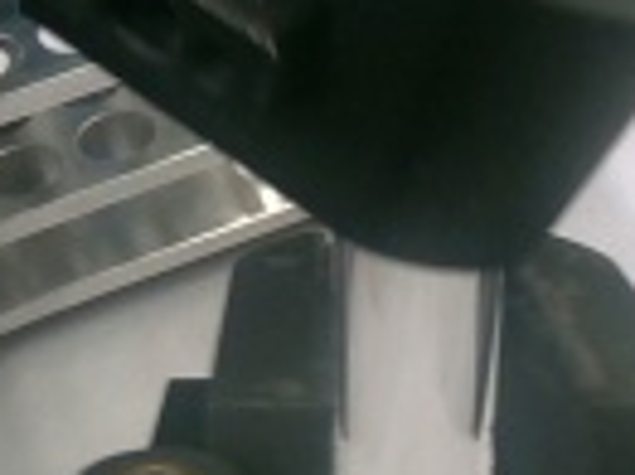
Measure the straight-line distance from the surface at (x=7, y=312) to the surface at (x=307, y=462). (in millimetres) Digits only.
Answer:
191
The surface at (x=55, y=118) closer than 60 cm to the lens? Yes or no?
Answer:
Yes.
